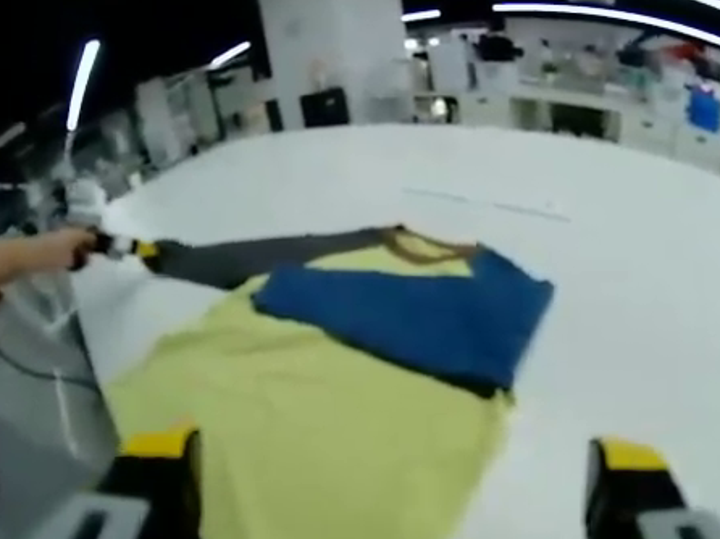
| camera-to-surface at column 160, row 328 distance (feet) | 1.3 |
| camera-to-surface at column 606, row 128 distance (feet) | 7.7 |
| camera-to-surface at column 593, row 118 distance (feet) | 7.8 |
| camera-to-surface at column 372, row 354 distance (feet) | 1.0 |
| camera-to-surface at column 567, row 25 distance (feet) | 12.9 |
